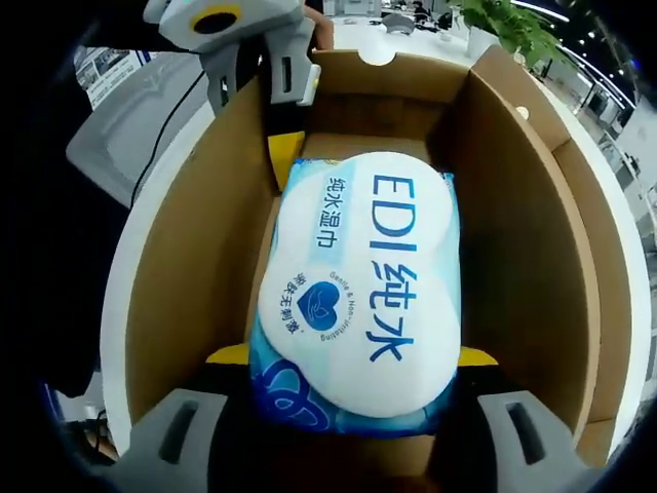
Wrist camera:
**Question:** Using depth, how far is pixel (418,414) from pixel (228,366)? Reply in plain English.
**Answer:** Just about 7.8 cm.

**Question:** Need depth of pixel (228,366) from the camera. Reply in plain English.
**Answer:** 7.3 cm from the camera.

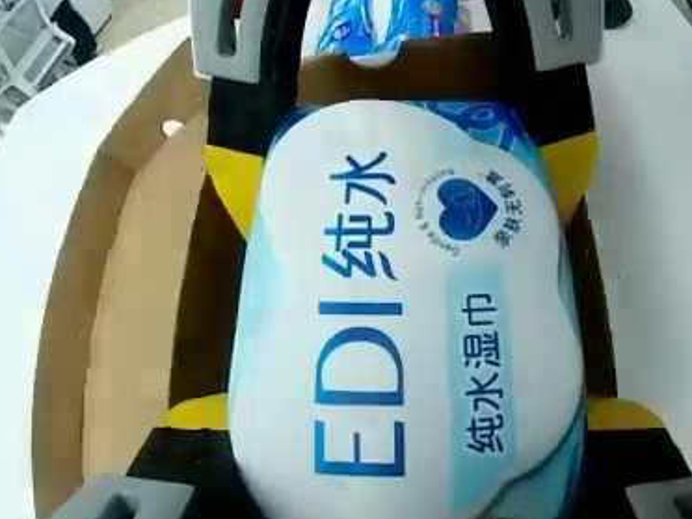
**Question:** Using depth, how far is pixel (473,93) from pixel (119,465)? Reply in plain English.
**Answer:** Just about 26.2 cm.

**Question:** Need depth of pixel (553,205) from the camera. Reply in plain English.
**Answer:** 8.6 cm from the camera.

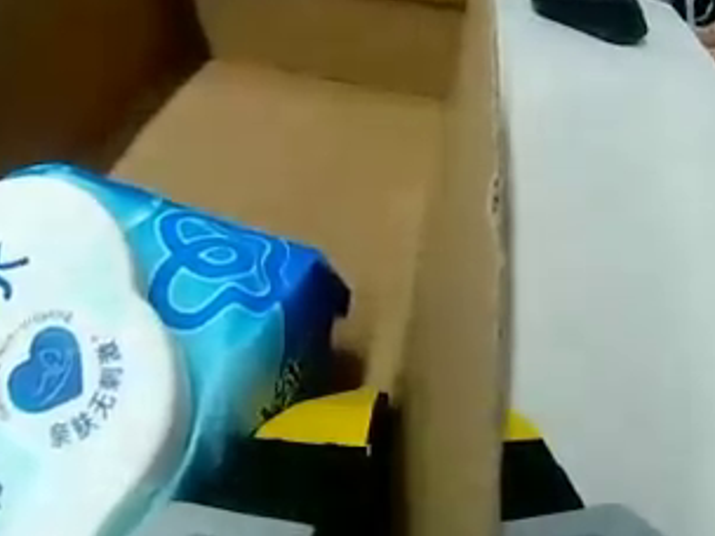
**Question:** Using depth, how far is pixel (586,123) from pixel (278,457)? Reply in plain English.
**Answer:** Just about 22.6 cm.

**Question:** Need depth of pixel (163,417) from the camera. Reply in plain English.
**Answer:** 6.8 cm from the camera.

